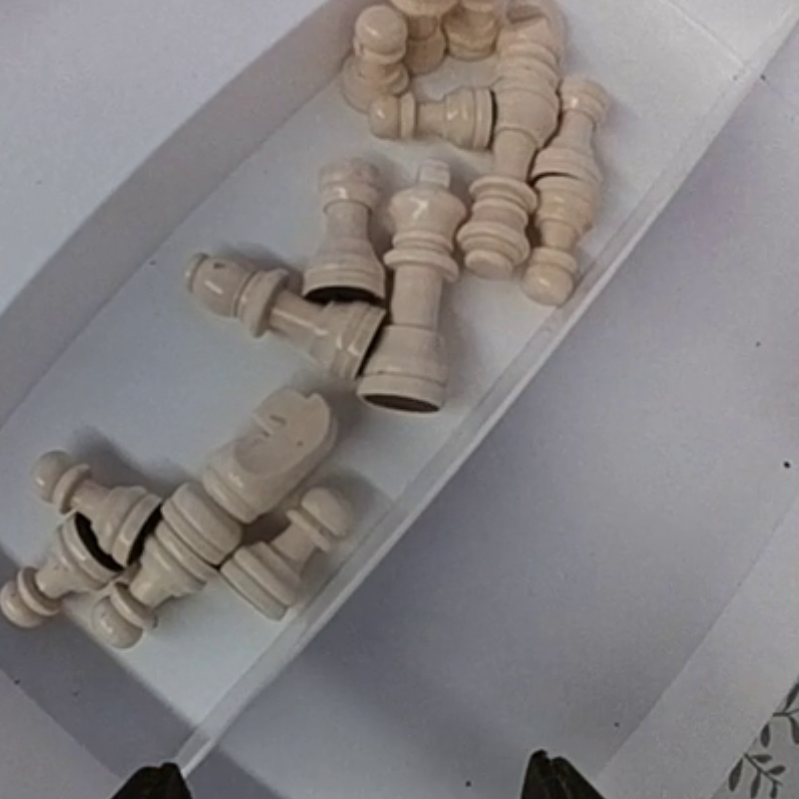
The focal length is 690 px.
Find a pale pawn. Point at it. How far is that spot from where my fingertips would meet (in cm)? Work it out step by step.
Where the fingertips would meet: pixel (351, 796), depth ≈ 9.3 cm
Pale pawn: pixel (265, 571), depth ≈ 12.7 cm
Forward = object depth - fingertip depth = 12.7 - 9.3 = 3.4 cm
Right of the fingertips ≈ -1.6 cm
Down from the fingertips ≈ -2.9 cm
Total distance = sqrt(forward^2 + right^2 + down^2) = sqrt(3.4^2 + (-1.6)^2 + (-2.9)^2) = 4.7 cm
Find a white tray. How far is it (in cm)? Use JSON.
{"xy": [631, 533], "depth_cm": 14.4}
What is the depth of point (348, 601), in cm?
14.0
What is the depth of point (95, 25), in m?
0.154
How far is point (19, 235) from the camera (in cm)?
14.6
